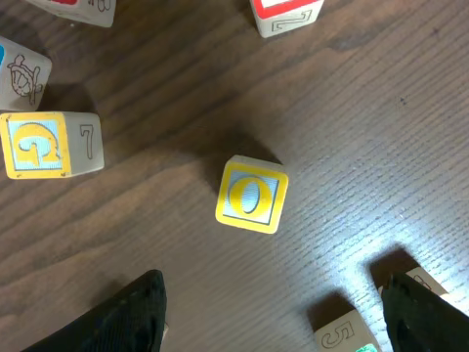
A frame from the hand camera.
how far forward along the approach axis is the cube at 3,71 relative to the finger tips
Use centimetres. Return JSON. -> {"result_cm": 7.4}
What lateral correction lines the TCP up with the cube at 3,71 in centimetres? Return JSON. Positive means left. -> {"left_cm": 11.8}
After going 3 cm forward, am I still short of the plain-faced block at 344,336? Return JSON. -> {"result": true}
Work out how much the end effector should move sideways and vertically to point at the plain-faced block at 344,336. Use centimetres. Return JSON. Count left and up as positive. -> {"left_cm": -4.1, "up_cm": -8.3}
